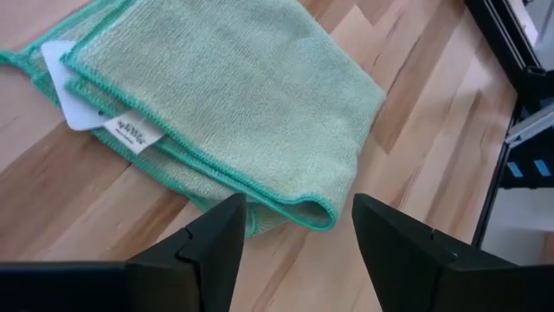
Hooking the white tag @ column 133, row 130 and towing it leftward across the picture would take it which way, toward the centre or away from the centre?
Away from the centre
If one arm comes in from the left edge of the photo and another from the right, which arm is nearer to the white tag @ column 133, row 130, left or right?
Left
